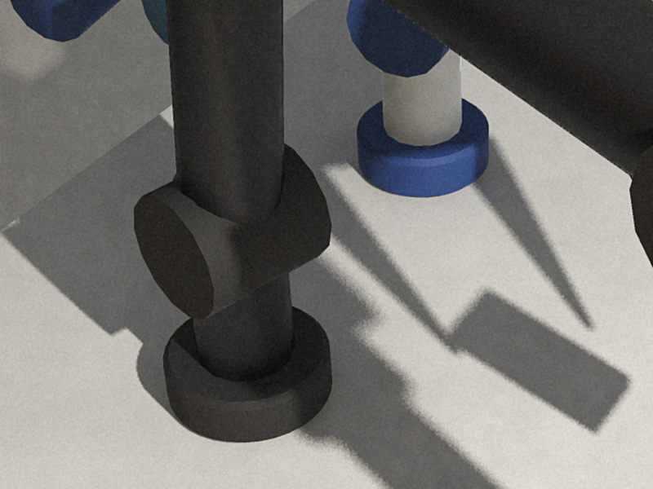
| closest to lens, pixel (x=138, y=55) or pixel (x=187, y=36) | pixel (x=187, y=36) |
| pixel (x=175, y=396) camera depth | 1093 millimetres |
| sensor-to-pixel (x=205, y=19) distance | 908 millimetres |
| pixel (x=187, y=36) → pixel (x=205, y=19) length | 18 millimetres |
